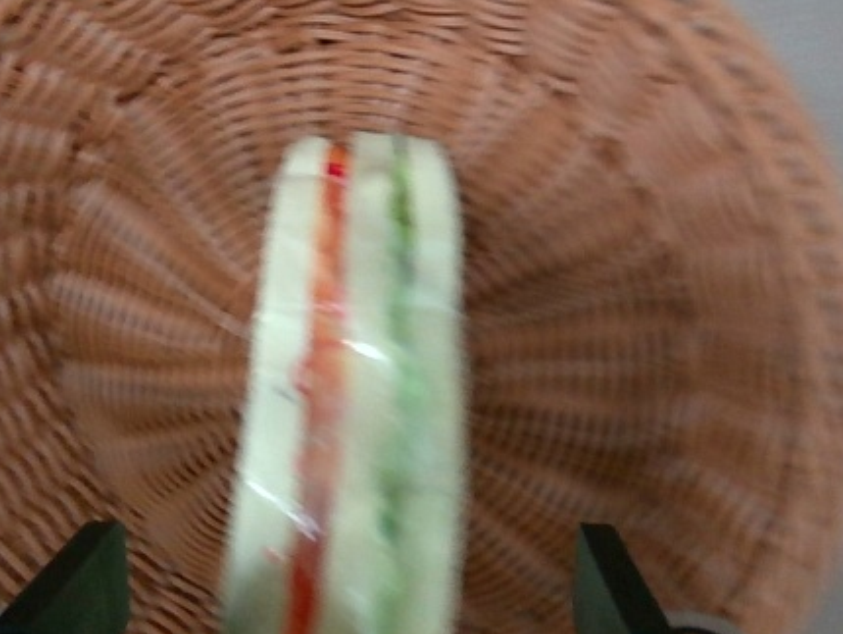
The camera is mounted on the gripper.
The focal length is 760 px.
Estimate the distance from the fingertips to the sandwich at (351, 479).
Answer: 0.5 in
